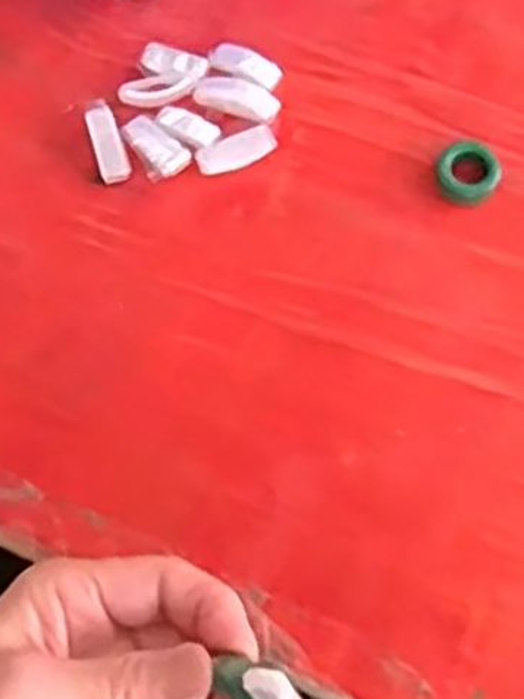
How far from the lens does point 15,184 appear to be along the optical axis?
1.545ft

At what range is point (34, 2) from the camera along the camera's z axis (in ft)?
1.680

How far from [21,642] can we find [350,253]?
0.211m

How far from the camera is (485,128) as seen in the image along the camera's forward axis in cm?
46.8

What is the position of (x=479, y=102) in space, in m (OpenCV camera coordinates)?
(0.113, -0.128, 0.475)

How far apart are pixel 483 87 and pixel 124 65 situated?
19.0cm

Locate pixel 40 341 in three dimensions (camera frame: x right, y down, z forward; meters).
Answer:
(-0.098, -0.006, 0.445)

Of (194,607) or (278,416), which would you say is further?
(278,416)

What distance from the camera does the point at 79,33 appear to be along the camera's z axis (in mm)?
505

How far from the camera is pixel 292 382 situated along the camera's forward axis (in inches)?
17.01

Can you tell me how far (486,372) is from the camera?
1.410 feet

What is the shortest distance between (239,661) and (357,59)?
305 mm

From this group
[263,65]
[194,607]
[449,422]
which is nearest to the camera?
[194,607]

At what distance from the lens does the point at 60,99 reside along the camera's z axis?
1.610 ft

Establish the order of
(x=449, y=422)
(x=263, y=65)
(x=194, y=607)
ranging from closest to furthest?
(x=194, y=607) < (x=449, y=422) < (x=263, y=65)

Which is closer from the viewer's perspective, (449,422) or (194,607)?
(194,607)

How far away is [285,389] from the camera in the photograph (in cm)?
43.1

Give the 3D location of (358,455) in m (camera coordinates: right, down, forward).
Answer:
(0.042, 0.044, 0.421)

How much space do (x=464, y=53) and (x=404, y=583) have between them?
26.7 centimetres

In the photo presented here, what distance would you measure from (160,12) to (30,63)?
0.244 feet

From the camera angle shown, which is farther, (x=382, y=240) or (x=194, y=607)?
(x=382, y=240)

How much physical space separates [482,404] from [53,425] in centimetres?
18.6

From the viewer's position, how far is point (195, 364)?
43.7 centimetres
